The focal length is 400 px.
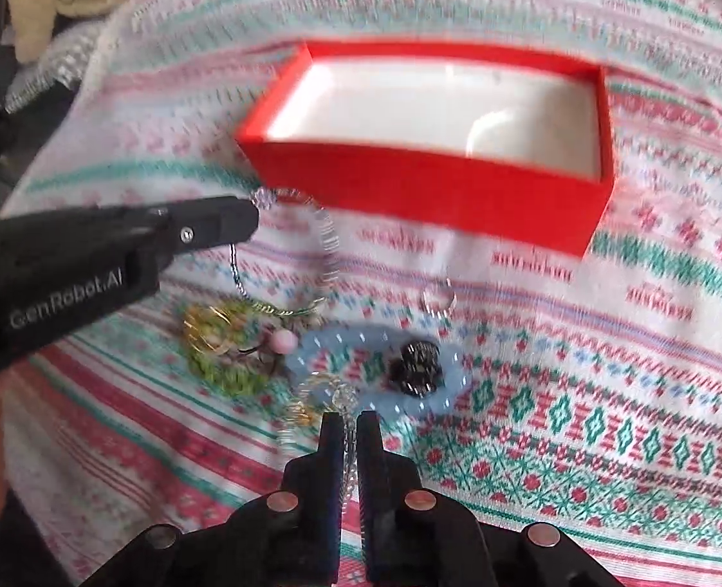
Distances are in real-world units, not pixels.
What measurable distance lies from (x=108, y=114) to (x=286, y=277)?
30.8cm

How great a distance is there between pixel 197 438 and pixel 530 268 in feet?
0.583

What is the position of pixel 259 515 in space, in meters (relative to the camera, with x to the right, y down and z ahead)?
(-0.021, 0.045, 0.069)

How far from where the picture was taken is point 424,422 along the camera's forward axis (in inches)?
6.21

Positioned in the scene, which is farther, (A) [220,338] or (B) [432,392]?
(A) [220,338]

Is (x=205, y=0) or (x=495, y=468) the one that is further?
(x=205, y=0)

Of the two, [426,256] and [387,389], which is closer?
[387,389]

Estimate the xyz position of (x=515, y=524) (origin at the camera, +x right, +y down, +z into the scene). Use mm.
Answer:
(61, 89, 127)

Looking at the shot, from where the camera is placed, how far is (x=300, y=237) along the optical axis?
0.210 metres

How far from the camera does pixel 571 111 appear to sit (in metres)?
0.167

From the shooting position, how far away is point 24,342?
0.088 metres

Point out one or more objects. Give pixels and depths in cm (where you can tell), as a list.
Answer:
- beaded bracelet [326, 240]
- box [432, 179]: 16.5 cm
- silver chain [345, 404]

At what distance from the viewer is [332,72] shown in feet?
0.688

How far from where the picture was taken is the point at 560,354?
155 millimetres

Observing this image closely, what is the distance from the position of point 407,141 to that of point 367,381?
11.3cm

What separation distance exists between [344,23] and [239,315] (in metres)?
0.256

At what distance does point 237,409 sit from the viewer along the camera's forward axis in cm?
17.3

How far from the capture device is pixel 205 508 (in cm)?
15.4
